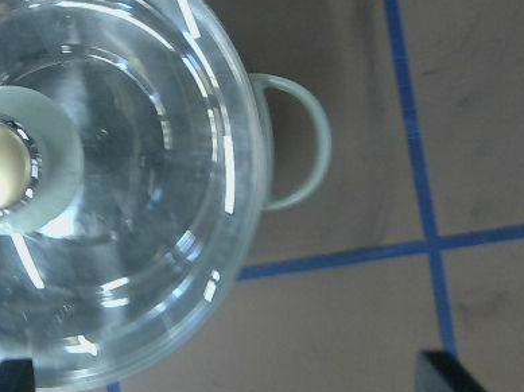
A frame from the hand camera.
Operator: How big a vertical shift, in the gripper frame, aims the gripper at the lid at (38, 170) in centimetres?
Robot: up: 3.4
Operator: 18 centimeters forward along the gripper axis — would that still leave it short of the lid at (38, 170)? True or false?
Robot: false
Operator: Which way to the lid at (38, 170) from the tool tip, left or right?
Robot: left
